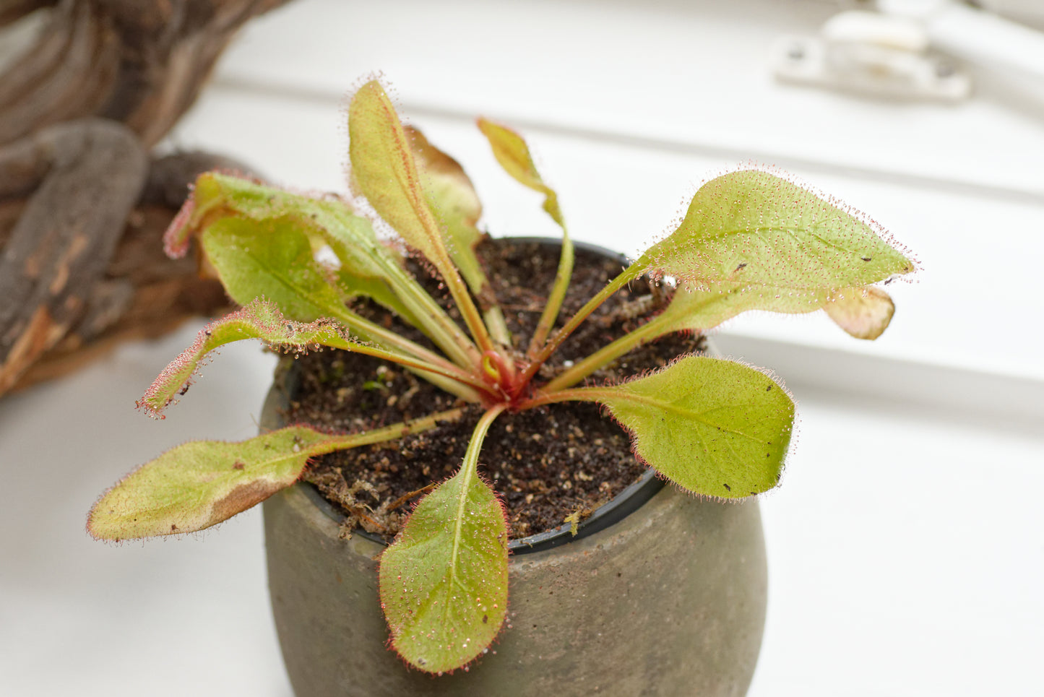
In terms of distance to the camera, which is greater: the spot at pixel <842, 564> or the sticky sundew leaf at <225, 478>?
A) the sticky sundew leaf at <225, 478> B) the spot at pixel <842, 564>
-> B)
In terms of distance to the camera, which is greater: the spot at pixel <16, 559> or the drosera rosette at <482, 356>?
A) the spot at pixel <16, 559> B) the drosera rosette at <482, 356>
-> A)
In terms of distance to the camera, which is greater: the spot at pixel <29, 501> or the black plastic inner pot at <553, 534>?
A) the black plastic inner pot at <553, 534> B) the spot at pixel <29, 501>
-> B)
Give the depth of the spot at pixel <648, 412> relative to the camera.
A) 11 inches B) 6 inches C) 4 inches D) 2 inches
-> A)
